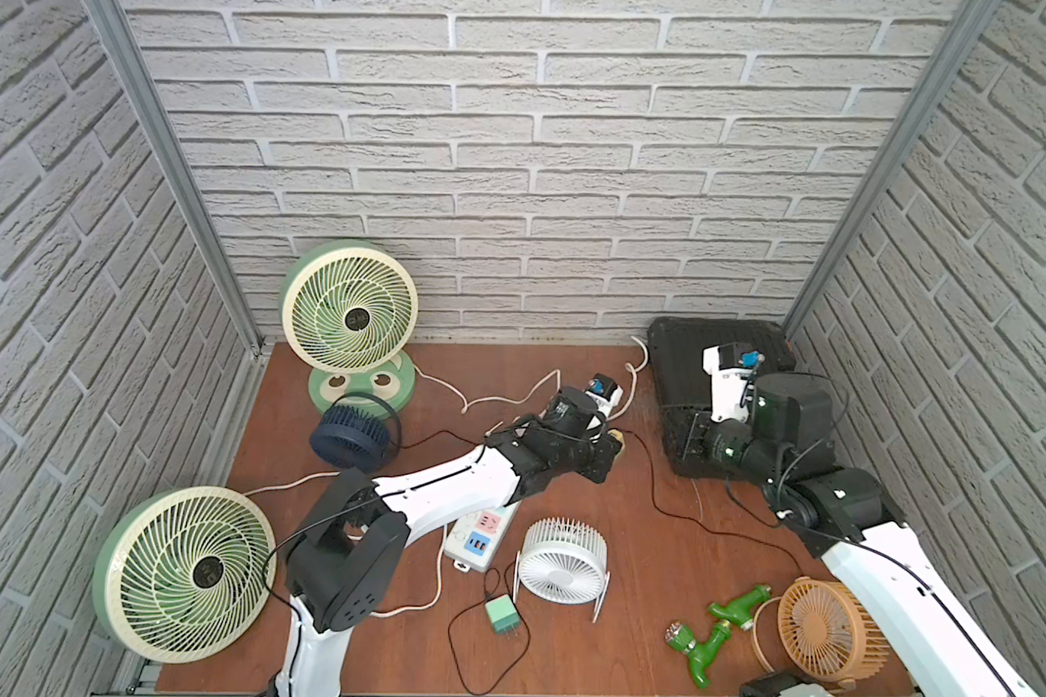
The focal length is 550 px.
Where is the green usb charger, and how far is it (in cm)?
(502, 607), 85.0 cm
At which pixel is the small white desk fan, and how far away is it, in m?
(563, 559), 0.787 m
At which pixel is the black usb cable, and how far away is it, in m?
(485, 602), 0.849 m
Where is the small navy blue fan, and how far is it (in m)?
(344, 438), 0.920 m
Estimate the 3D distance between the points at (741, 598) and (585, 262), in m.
0.666
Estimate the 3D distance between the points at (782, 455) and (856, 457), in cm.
63.2
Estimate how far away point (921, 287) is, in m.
0.868
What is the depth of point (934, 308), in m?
0.841
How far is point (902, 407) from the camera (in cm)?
90.3
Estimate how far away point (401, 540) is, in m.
0.504
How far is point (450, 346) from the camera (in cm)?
124.0
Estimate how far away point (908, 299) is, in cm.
89.4
